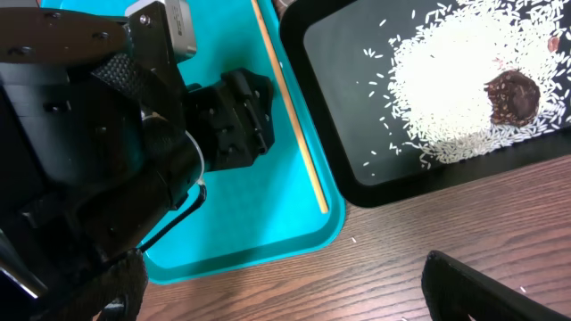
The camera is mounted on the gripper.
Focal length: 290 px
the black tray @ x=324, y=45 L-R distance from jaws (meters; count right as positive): 0.038
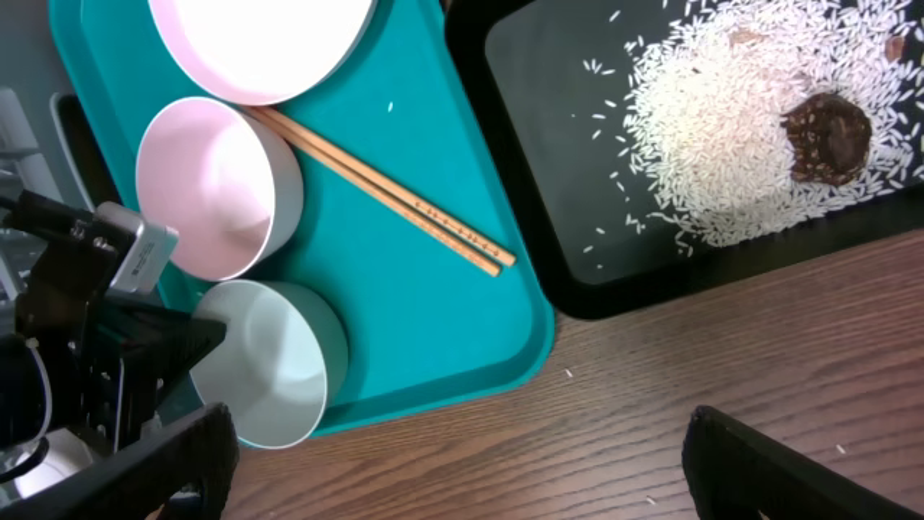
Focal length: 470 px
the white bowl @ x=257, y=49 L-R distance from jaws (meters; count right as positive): -0.141
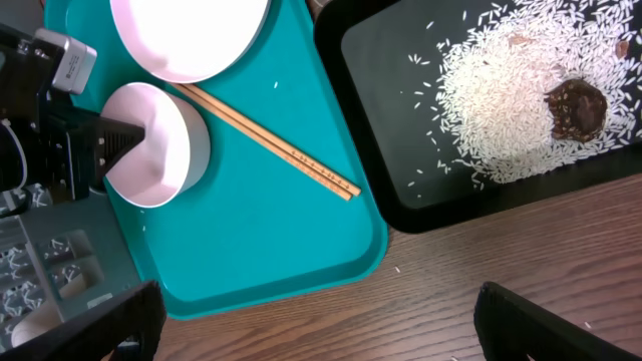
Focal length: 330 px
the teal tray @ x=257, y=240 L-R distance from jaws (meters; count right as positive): -0.065
